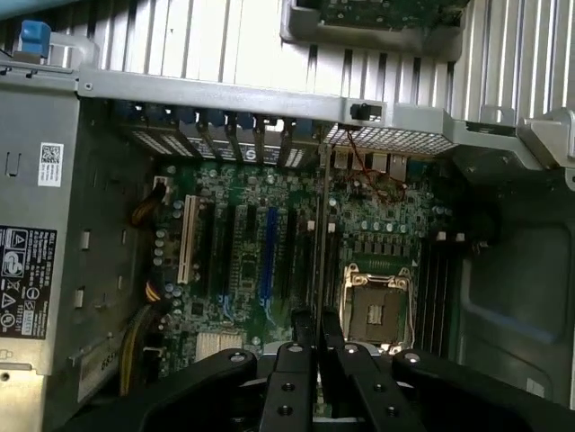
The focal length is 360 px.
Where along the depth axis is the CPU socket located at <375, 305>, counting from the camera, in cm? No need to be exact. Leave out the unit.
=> 37
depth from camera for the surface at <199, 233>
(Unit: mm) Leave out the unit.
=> 357
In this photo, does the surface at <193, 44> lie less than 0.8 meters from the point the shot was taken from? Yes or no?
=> yes
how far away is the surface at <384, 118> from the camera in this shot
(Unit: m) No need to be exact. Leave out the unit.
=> 0.22
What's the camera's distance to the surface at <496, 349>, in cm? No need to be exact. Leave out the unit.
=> 32
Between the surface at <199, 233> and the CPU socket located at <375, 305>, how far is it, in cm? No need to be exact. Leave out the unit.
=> 20
